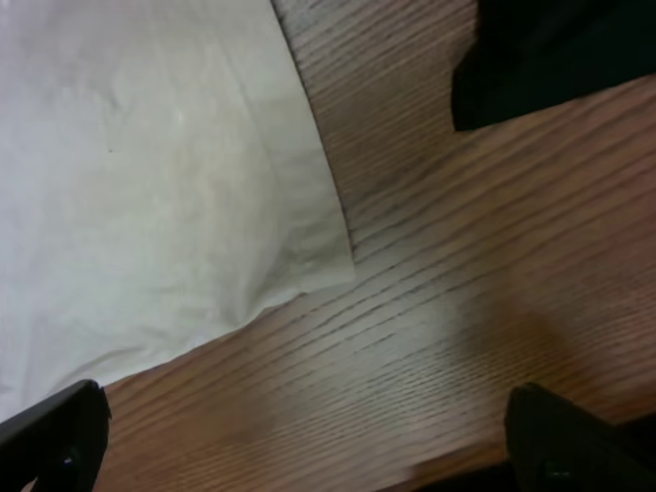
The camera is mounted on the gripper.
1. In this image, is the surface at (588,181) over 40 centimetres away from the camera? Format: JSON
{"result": false}
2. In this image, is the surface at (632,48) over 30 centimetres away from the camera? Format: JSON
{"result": false}
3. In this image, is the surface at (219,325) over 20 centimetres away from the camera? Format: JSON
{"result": true}
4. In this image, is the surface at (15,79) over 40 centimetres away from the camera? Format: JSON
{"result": false}
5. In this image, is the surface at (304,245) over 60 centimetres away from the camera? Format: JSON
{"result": false}
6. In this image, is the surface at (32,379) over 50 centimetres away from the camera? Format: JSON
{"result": false}
